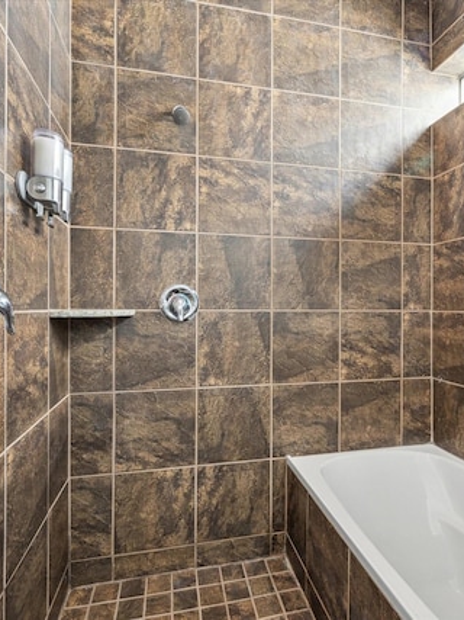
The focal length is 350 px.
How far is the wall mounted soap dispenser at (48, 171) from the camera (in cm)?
91.4
